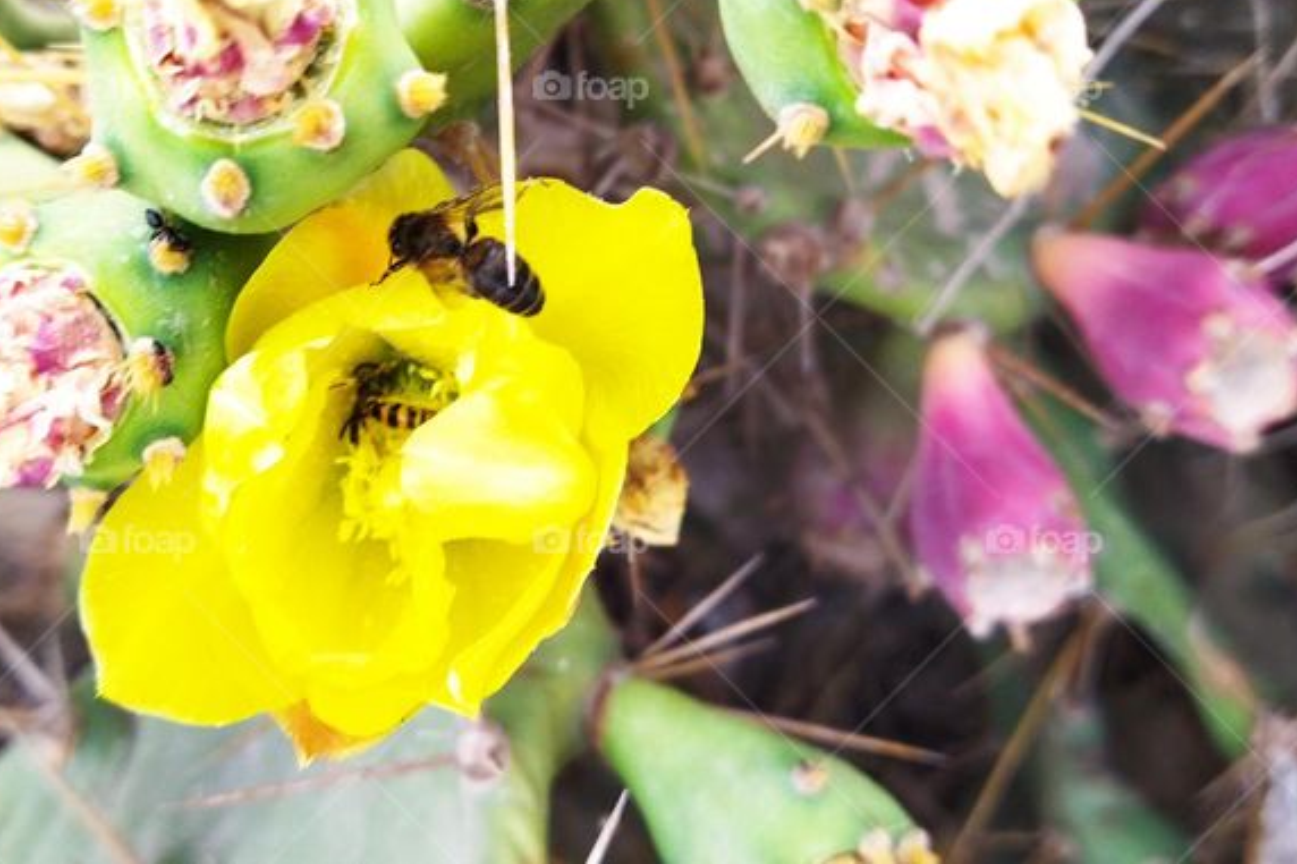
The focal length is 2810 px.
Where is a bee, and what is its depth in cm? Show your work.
Location: (463, 252)
Endpoints: (395, 216), (545, 298)
Apparent span = √((545 - 395)² + (298 - 216)²) = 171 px
Physical span ≈ 1.4 cm
Depth = focal length × physical span / apparent span = 2810 × 1.4 / 171 = 23.0 cm
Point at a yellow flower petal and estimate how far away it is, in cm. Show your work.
Location: (538, 586)
Endpoints: (456, 679), (626, 443)
Apparent span = √((626 - 456)² + (679 - 443)²) = 291 px
Physical span ≈ 2.4 cm
Depth = focal length × physical span / apparent span = 2810 × 2.4 / 291 = 23.2 cm
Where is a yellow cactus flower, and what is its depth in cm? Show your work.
Location: (393, 470)
Endpoints: (139, 710), (674, 202)
Apparent span = √((674 - 139)² + (710 - 202)²) = 738 px
Physical span ≈ 6.1 cm
Depth = focal length × physical span / apparent span = 2810 × 6.1 / 738 = 23.2 cm
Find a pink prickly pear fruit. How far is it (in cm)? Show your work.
Location: (992, 500)
Endpoints: (942, 336), (1028, 624)
Apparent span = √((1028 - 942)² + (624 - 336)²) = 301 px
Physical span ≈ 3.3 cm
Depth = focal length × physical span / apparent span = 2810 × 3.3 / 301 = 30.8 cm
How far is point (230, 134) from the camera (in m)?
0.22
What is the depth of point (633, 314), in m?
0.23
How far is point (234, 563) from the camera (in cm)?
22.6
